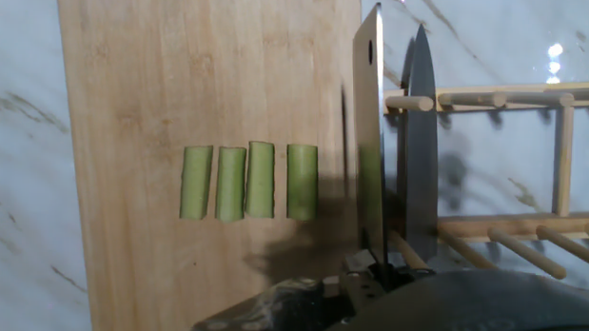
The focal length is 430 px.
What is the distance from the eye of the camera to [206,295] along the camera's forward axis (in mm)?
369

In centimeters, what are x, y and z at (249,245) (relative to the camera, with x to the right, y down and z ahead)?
(-3.8, 6.8, 36.3)

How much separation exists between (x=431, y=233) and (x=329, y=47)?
0.172 metres

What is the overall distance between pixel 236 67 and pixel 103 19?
0.354 ft

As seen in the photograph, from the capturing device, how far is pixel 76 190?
14.66 inches

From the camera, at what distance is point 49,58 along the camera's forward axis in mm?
358

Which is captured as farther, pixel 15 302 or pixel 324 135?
pixel 15 302

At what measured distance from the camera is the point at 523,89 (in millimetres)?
351

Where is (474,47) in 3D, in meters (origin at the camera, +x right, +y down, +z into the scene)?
(0.151, -0.100, 0.363)

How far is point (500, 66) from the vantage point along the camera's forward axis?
36.5 centimetres

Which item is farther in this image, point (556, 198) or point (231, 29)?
point (556, 198)

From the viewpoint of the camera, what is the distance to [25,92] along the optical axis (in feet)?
1.187

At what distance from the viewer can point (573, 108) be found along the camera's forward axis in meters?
0.356

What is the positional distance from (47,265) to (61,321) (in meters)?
0.052

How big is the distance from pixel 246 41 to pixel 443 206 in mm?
220

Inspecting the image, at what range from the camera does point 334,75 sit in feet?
1.129

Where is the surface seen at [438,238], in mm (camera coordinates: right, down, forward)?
(121, 61, 363)

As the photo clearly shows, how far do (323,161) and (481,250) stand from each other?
167 mm

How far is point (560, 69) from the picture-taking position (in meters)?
0.366

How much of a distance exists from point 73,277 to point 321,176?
23.5cm
